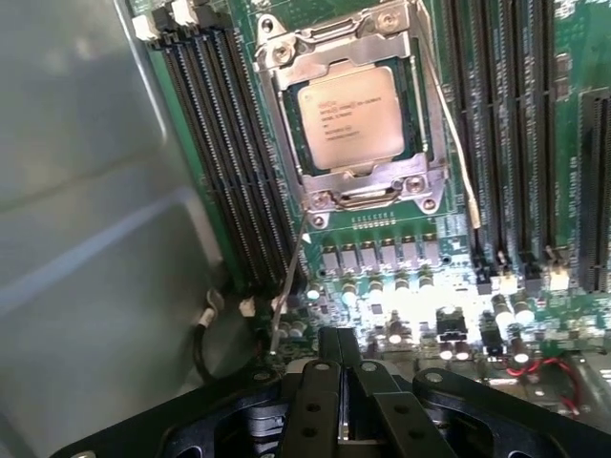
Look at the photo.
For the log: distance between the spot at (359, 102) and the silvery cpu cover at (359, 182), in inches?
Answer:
Best guess: 1.4 in.
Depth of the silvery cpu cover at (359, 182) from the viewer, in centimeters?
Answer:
Depth: 17.7 cm.
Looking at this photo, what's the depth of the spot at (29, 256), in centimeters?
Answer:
About 11.8 cm from the camera.
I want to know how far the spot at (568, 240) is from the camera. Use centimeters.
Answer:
About 17.2 cm from the camera.
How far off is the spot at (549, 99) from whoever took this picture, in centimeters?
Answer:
Roughly 14.8 cm.
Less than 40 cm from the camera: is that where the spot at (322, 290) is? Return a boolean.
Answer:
True
